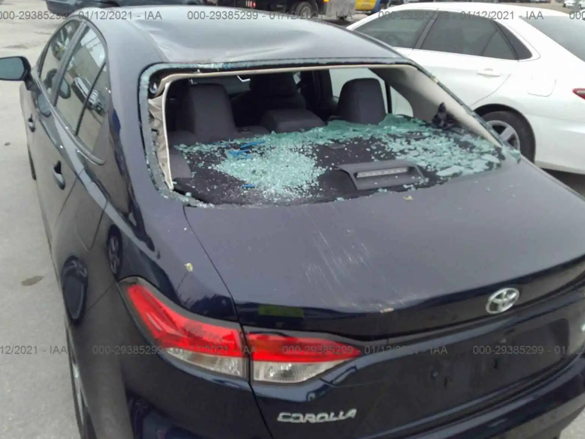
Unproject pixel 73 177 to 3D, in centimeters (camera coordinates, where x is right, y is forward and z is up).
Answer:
(-86, 217, 17)

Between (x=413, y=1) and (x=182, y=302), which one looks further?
(x=413, y=1)

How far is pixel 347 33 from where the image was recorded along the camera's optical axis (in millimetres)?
2844

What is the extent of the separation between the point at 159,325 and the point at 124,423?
0.35 meters

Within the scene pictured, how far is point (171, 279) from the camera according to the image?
1446mm

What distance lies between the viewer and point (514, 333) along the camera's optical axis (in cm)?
164

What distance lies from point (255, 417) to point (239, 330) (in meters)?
0.23

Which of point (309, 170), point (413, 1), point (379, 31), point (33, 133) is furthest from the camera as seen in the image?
point (413, 1)

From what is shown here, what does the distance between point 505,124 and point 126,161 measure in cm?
404

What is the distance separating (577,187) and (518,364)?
408 cm

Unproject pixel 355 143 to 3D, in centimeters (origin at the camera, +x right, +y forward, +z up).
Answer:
(27, 243, 33)

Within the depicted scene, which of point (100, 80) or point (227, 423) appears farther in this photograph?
point (100, 80)

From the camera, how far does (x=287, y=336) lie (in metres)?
1.38

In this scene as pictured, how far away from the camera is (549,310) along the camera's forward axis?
1718 mm

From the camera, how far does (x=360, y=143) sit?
2.43m

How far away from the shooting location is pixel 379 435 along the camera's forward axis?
150 cm

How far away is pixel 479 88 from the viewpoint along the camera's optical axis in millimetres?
5080

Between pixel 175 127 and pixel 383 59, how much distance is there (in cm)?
101

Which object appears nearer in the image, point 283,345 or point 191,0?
point 283,345

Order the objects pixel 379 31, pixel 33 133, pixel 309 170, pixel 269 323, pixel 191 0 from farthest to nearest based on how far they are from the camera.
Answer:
pixel 191 0
pixel 379 31
pixel 33 133
pixel 309 170
pixel 269 323

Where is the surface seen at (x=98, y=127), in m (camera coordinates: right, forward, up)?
(-0.73, 2.07, 0.35)

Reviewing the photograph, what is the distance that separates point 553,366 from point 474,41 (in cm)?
418

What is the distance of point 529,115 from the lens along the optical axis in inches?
188
